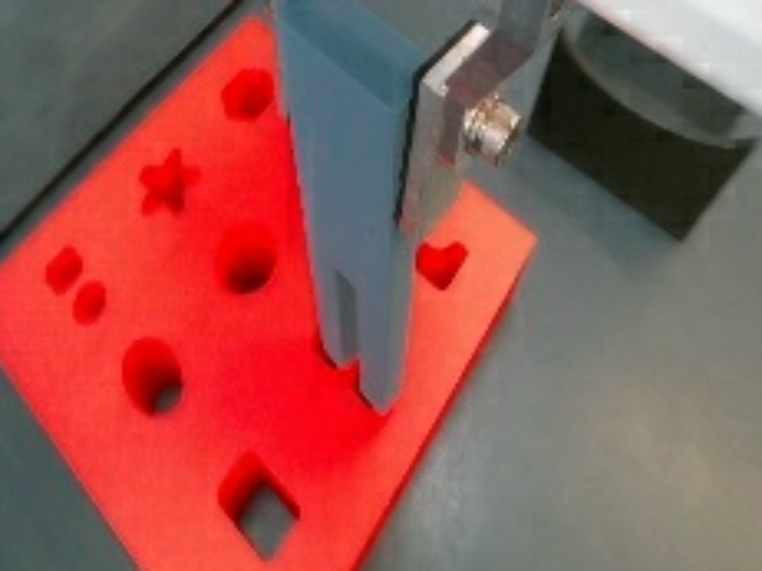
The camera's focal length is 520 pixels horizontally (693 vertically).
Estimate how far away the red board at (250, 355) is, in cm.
27.2
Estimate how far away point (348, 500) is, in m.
0.238
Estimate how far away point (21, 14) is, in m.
0.356
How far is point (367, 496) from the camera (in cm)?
23.8
